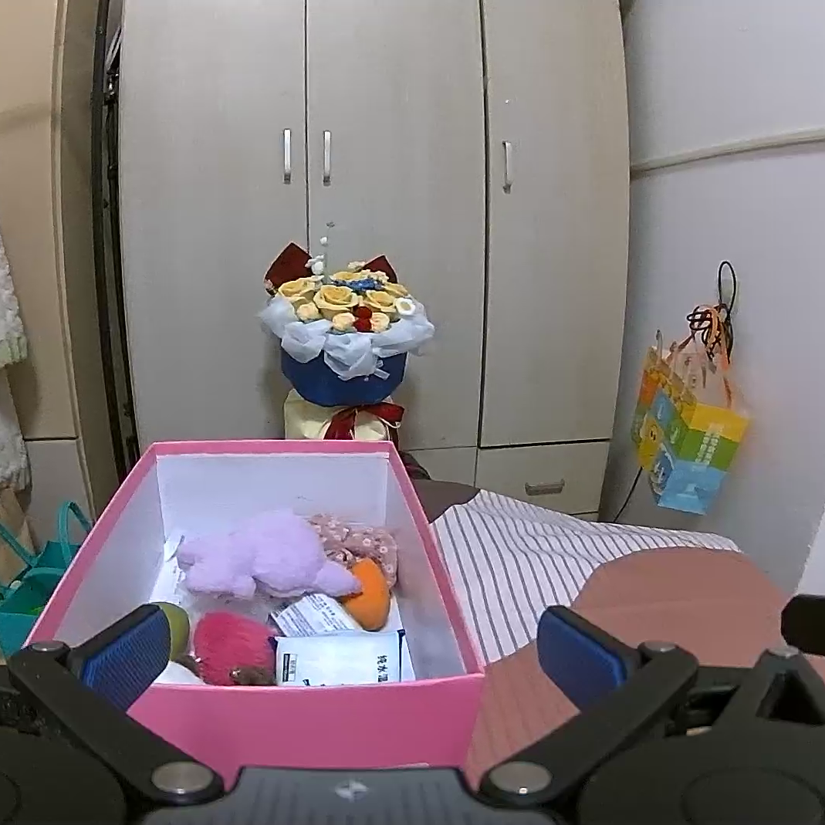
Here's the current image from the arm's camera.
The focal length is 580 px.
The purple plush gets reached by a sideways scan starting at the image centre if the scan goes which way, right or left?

Left.

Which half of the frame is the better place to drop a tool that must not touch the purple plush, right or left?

Right.

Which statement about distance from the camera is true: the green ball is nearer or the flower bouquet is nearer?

The green ball is nearer.

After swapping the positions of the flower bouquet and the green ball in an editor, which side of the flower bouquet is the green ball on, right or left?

Right.

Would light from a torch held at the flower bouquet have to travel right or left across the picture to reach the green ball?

Left.

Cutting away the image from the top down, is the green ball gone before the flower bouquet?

No.

